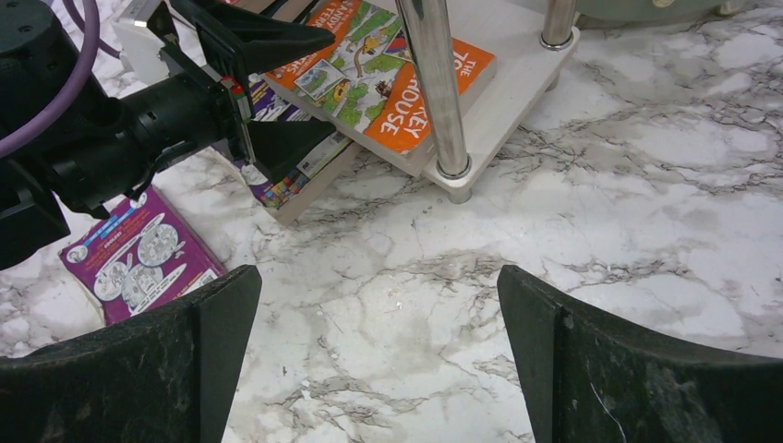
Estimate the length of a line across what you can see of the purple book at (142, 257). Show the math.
Physical size: about 12.9 cm
Edge pixels: (92, 293), (188, 226)
Size in the image = sqrt((188 - 92)^2 + (293 - 226)^2) = 117 px
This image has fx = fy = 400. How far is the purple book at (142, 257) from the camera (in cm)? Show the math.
Depth = focal length * physical size / size in the image = 400 * 12.9 / 117 = 44.1 cm
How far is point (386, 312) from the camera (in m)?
0.391
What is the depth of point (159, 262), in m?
0.442
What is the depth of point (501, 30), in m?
0.392
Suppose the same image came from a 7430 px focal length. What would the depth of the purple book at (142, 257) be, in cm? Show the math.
Depth = focal length * physical size / size in the image = 7430 * 12.9 / 117 = 819.2 cm
